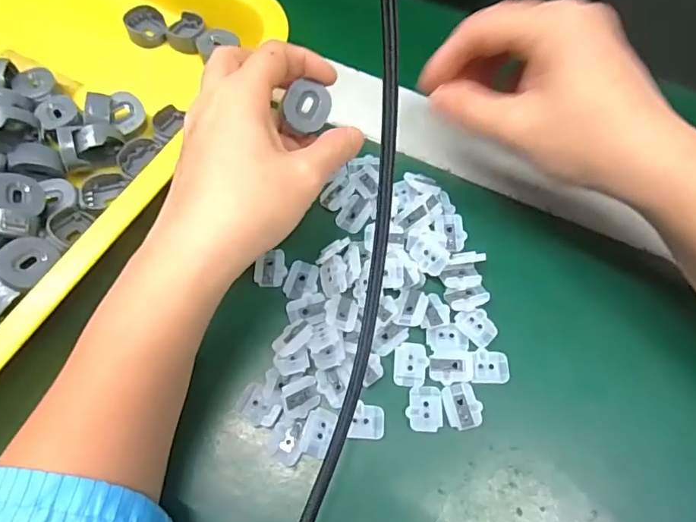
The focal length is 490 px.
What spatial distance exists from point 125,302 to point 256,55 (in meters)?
0.125

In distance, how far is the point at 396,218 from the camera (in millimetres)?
283

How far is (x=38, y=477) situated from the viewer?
16.8cm

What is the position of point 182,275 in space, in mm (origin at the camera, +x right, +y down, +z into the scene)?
(-65, 6, 191)

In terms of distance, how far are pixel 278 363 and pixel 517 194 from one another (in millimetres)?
172

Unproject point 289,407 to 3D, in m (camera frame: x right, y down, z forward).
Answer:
(-0.027, 0.069, 0.228)

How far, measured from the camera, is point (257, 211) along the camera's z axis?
0.204 meters

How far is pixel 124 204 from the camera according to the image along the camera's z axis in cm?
24.9

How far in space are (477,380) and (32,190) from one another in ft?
0.827

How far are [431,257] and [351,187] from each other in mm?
64

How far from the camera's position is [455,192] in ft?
0.985

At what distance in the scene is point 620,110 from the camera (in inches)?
7.98

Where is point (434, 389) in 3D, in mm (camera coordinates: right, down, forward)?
(43, 64, 243)

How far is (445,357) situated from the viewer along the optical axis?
0.814 ft

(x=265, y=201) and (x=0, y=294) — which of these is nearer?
(x=265, y=201)

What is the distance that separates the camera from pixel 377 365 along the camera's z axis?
0.247 m

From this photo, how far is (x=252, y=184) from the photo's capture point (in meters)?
0.207

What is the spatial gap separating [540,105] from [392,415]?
0.160 metres

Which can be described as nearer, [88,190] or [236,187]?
[236,187]

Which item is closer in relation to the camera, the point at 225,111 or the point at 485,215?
the point at 225,111

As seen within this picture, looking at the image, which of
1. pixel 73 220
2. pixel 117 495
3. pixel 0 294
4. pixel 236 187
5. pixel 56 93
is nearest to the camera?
pixel 117 495

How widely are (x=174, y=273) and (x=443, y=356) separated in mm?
137

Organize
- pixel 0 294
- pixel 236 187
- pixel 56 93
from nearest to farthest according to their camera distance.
1. pixel 236 187
2. pixel 0 294
3. pixel 56 93
